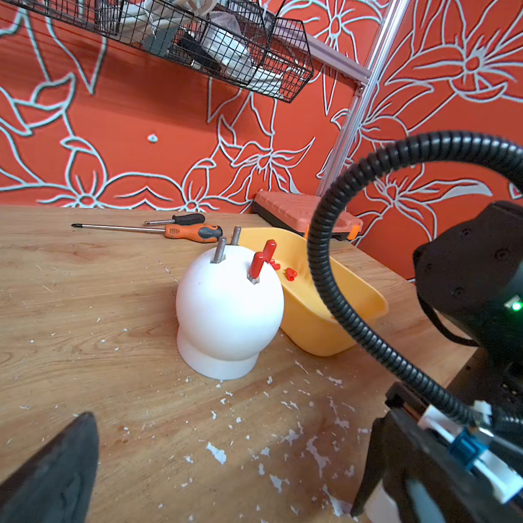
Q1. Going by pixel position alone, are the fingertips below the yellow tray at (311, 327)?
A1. Yes

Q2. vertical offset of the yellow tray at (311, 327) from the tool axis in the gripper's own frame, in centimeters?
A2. Down 14.8 cm

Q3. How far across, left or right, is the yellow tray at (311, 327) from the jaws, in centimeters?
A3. Right 8.9 cm

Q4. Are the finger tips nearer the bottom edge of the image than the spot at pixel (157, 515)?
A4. No

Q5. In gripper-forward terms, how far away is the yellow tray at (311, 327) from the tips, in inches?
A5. Around 8.9 in

